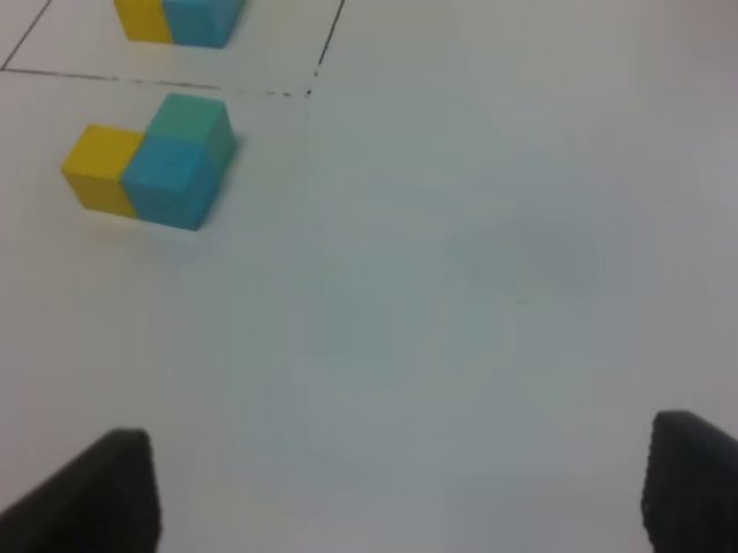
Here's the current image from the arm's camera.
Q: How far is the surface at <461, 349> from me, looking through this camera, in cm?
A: 37.8
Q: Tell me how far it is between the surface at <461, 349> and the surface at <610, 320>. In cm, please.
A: 8.4
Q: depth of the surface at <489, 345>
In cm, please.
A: 37.9
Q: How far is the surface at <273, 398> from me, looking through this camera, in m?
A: 0.364
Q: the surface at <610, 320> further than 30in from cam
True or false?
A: false
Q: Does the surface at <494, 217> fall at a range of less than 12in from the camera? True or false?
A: false
